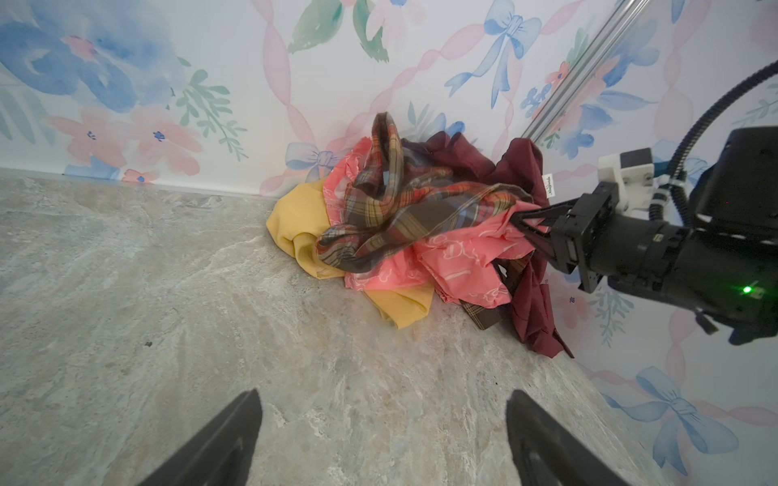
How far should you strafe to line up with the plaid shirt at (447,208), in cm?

8.0 centimeters to the right.

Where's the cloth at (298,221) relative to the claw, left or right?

Left.

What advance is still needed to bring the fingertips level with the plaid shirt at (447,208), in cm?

24.4 centimeters.

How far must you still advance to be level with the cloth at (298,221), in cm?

31.2 centimeters.

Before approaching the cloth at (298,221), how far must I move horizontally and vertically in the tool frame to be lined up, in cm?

11.8 centimeters to the left, then 5.6 centimeters down.

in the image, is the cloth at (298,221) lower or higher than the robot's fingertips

Higher.

